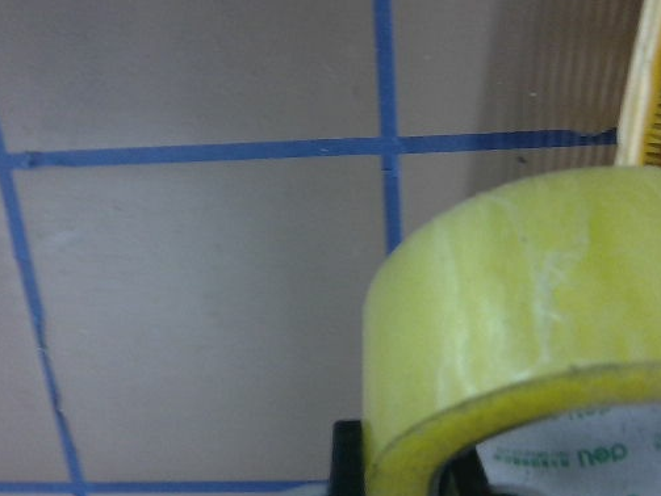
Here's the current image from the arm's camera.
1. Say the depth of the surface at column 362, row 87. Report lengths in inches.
13.7 inches
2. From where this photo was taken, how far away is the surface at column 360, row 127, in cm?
35.5 centimetres
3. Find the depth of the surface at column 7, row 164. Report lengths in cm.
38.3 centimetres
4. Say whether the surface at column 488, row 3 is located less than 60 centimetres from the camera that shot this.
Yes
